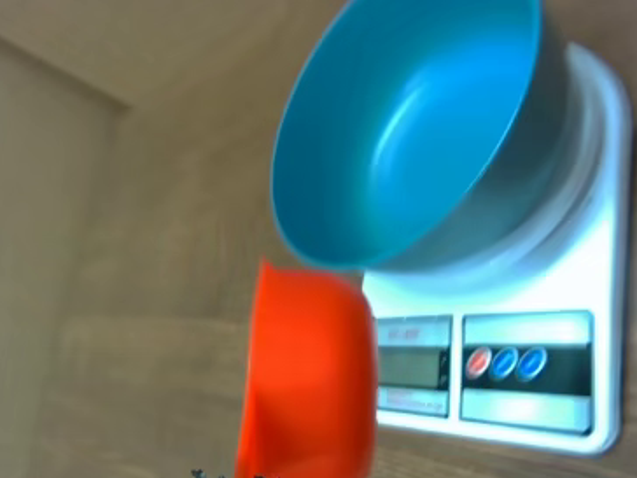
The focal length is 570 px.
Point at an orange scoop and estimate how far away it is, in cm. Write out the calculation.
Location: (307, 436)
Opposite edges: (248, 384), (375, 398)
Span in pixels = sqrt((375 - 248)^2 + (398 - 384)^2) = 128 px
Physical span ≈ 2.8 cm
Distance = focal length * physical span / span in pixels = 570 * 2.8 / 128 = 12.5 cm
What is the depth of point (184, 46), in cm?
77.0
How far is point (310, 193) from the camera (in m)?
0.343
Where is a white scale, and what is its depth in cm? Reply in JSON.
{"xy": [501, 323], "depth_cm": 28.6}
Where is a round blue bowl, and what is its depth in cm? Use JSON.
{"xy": [419, 133], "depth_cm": 33.8}
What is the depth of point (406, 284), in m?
0.339
